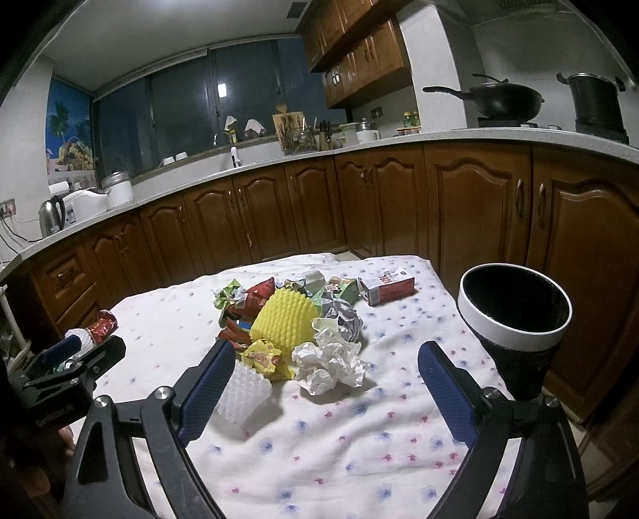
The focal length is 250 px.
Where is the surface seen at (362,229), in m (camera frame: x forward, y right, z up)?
(1.527, 0.236, 0.286)

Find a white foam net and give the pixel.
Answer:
[242,393]

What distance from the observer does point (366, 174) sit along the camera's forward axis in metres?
1.266

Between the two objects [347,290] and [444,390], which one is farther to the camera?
[347,290]

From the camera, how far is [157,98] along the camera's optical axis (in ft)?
4.858

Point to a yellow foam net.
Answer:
(284, 319)

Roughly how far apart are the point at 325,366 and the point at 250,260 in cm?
152.9

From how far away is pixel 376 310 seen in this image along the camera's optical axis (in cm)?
37.4

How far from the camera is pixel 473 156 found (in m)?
0.591

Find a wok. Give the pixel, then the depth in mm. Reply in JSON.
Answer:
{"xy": [499, 100], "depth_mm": 534}

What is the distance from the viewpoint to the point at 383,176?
1.112 meters

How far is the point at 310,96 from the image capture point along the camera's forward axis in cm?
191.0

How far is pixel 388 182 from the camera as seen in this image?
1.090 metres

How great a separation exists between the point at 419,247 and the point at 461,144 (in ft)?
1.672

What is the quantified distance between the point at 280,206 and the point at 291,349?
1.449 metres

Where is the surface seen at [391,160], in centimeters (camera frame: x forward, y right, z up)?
(100.4, 30.2, 51.7)

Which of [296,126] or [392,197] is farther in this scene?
[296,126]

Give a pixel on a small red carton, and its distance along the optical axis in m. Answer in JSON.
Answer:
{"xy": [385, 286], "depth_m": 0.383}

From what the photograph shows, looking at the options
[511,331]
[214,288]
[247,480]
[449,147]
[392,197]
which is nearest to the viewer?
[247,480]

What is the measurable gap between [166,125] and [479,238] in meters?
2.548

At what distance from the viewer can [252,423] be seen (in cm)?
21.9
